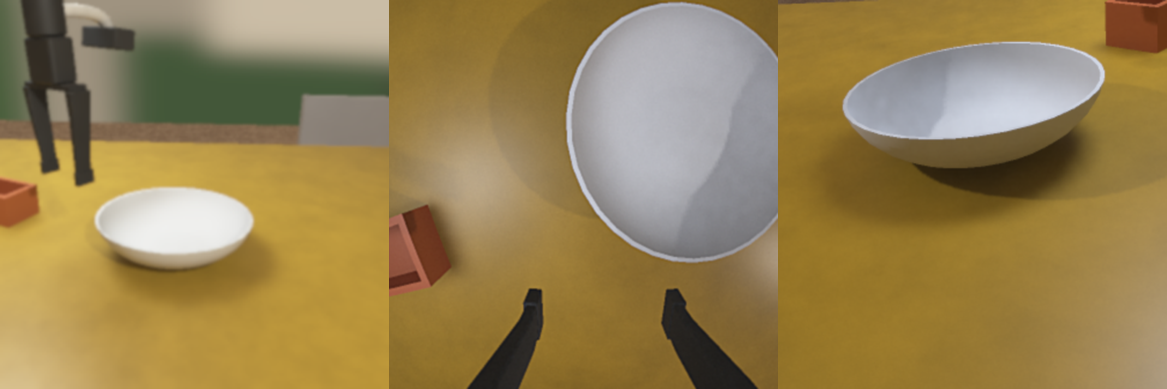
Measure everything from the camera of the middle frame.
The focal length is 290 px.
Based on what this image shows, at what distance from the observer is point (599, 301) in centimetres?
25.0

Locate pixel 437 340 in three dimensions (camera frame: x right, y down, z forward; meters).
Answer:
(-0.150, 0.152, 0.251)

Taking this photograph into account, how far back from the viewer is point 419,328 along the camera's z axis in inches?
9.79

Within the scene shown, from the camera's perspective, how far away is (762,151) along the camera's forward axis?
0.726 ft

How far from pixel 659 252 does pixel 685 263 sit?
2.63 inches

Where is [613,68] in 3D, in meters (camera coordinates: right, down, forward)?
(0.023, -0.094, 0.206)

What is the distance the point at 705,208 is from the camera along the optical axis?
23.1 cm

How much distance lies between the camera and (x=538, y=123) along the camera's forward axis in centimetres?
22.8

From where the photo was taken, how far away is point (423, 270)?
0.195 meters

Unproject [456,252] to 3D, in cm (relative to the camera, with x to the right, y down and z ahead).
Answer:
(-11.2, 5.2, 23.9)

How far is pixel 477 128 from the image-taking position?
227 mm

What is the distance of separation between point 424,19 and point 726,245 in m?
0.327

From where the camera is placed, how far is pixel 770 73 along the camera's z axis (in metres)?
0.195

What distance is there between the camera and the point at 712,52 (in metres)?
0.209

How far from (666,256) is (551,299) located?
111mm
